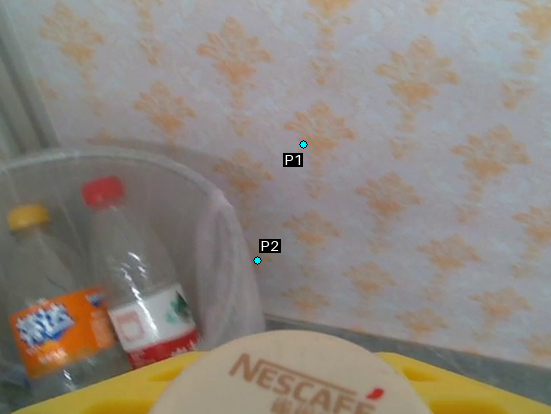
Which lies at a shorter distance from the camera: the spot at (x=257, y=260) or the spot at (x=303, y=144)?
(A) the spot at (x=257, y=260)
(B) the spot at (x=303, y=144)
B
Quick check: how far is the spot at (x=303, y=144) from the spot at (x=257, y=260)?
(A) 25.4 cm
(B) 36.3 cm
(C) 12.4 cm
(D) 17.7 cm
D
